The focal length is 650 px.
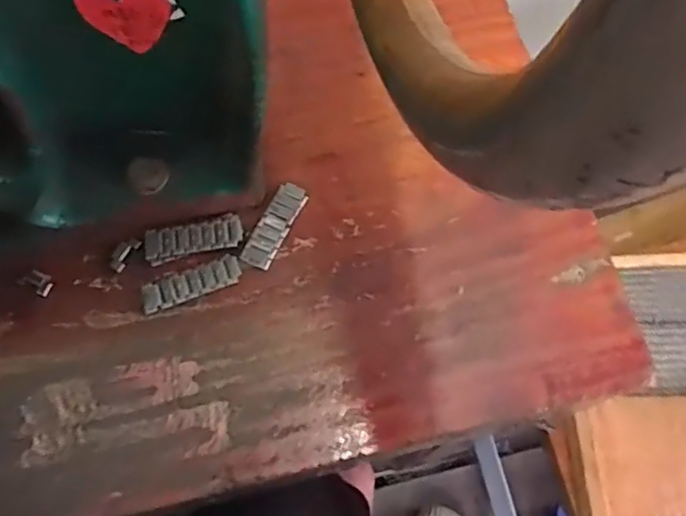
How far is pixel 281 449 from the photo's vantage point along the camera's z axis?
33.8 cm

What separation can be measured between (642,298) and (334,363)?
0.326 metres

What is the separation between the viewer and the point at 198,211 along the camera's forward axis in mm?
378

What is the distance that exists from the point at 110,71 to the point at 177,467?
0.659 feet

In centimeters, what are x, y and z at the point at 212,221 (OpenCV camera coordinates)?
(-7.4, -2.1, 37.7)

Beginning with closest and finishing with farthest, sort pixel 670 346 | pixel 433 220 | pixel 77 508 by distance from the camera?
pixel 77 508
pixel 433 220
pixel 670 346

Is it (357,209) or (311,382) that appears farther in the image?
(357,209)

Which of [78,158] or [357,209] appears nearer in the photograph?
[78,158]

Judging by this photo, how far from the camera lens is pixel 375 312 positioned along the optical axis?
36.3 centimetres

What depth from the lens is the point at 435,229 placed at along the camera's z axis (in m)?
0.381

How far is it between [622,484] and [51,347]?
0.432m

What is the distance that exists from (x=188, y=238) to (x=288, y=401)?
10.7cm

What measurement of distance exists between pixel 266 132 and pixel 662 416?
0.400 m

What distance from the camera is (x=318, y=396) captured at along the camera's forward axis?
34.6 cm

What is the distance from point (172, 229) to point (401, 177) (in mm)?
137

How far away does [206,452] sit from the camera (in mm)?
339

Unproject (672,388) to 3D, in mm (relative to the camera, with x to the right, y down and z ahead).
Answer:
(273, 108, 543)

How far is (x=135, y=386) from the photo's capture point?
13.78 inches

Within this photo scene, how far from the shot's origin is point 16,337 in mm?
362

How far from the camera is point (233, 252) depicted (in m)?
0.371

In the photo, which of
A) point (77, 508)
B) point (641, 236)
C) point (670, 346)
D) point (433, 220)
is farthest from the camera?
point (641, 236)

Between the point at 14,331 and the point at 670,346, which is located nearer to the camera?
the point at 14,331

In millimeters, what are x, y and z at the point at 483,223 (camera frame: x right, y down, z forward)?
(82, -20, 381)
